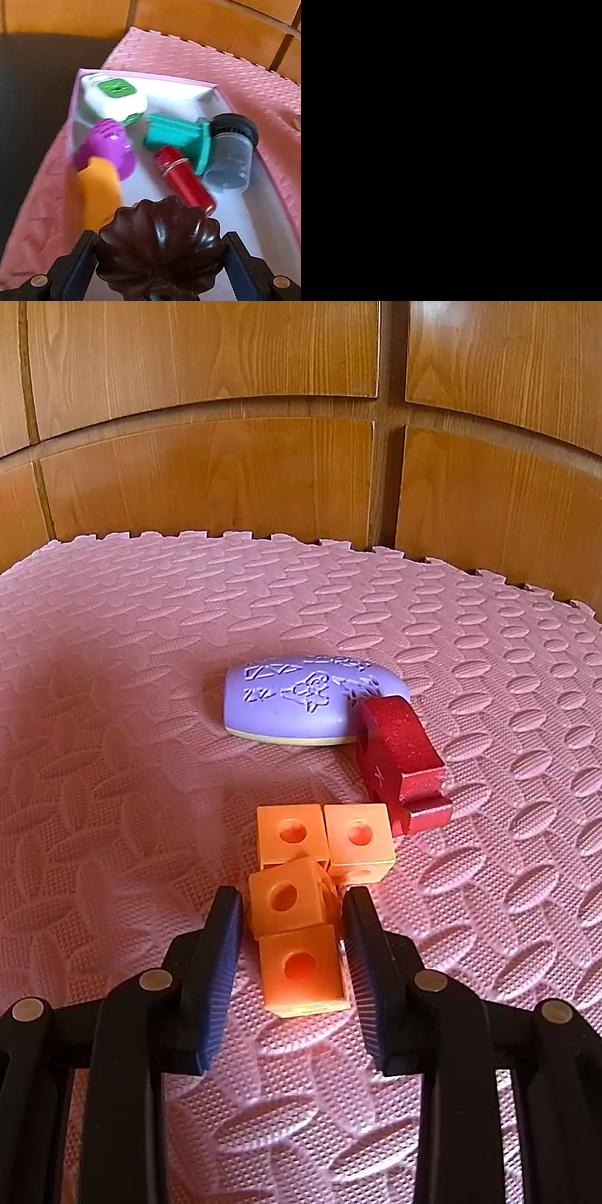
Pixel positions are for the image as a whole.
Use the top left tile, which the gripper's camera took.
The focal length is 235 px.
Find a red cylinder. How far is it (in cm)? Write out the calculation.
Position in the image: (184, 181)
Endpoints: (172, 189), (195, 175)
Size in pixels = sqrt((195 - 172)**2 + (189 - 175)**2) = 27 px
True size ~ 2.3 cm
Depth = focal length * true size / size in pixels = 235 * 2.3 / 27 = 20.0 cm
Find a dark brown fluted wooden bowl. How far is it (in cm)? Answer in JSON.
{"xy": [161, 249], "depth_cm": 9.8}
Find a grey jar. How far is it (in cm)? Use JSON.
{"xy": [230, 154], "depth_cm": 20.0}
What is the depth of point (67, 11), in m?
0.454
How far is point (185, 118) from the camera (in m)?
0.287
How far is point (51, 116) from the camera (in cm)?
26.2
